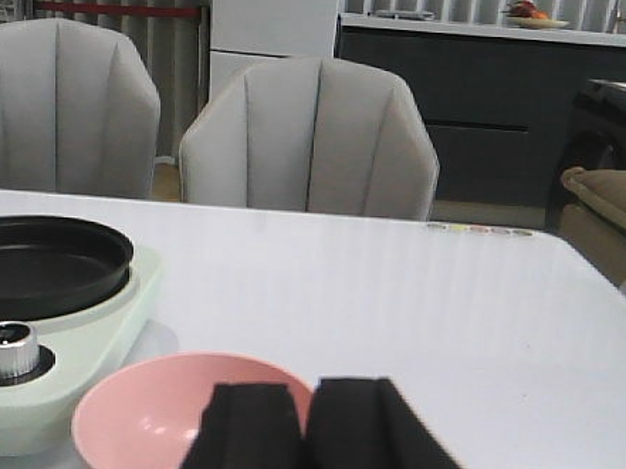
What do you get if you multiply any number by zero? Multiplying any number by zero gives zero.
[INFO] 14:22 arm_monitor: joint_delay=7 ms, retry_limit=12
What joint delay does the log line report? 7 ms
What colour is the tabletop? White
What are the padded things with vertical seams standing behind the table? Chairs
The surface at [358, 147] or the surface at [154, 417]: which one is farther away from the camera? Format: JSON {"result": "surface at [358, 147]"}
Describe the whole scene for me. A white table holds a pink bowl and a pale green appliance with a round black pan, with dark gripper fingers in front of the bowl. Padded light grey chairs stand on the far side of the table. Behind them are a dark cabinet with a pale countertop and some curtains.
